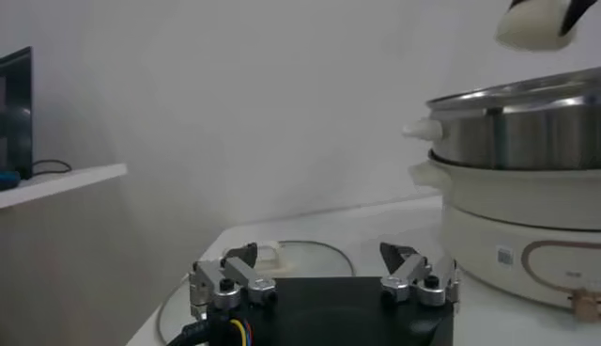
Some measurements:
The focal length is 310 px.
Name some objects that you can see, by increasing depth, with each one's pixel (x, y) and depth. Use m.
1. stainless steel steamer pot: [549, 122], 0.261 m
2. white electric cooker: [516, 167], 0.287 m
3. white shelf: [38, 187], 0.389 m
4. black monitor: [16, 105], 0.601 m

